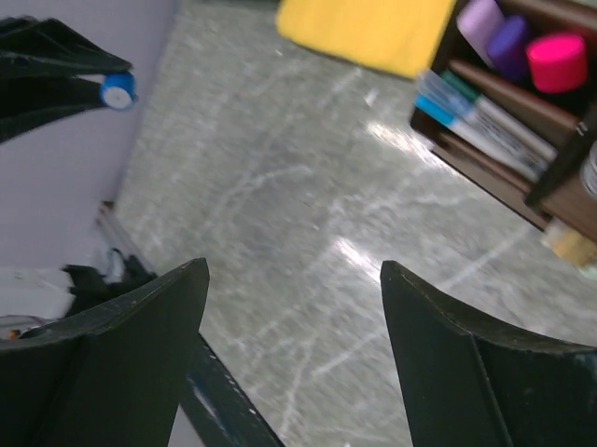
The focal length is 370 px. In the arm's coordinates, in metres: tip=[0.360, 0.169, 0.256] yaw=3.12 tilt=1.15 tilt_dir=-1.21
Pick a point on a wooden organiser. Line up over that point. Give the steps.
Wooden organiser: at (552, 121)
Spot straight below the gripper: (470, 269)
Offset right in the image ≈ 0.081 m
Offset up in the image ≈ 0.086 m
Image right, in the arm's axes = (cos(yaw), sin(yaw)) = (cos(3.12), sin(3.12)) = (-1.000, 0.022)
Image up, in the arm's axes = (-sin(yaw), cos(yaw)) = (-0.022, -1.000)
Move = offset right * image right + offset up * image up = 0.081 * (-1.000, 0.022) + 0.086 * (-0.022, -1.000) = (-0.083, -0.084) m
New position = tip + move = (0.360, 0.169) + (-0.083, -0.084) = (0.277, 0.085) m
Distance to move = sqrt((-0.083)^2 + (-0.084)^2) = 0.118 m
Lined up already (within 0.02 m)? 0.118 >= 0.02, so no
